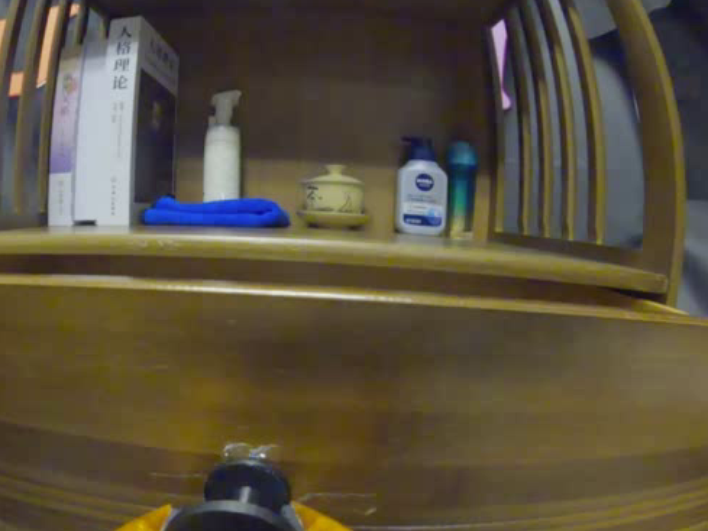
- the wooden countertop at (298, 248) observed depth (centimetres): 26.2
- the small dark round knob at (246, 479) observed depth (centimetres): 11.8
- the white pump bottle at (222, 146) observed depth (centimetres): 54.8
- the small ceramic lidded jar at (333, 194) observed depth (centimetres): 54.4
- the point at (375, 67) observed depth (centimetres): 60.9
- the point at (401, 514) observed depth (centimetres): 14.0
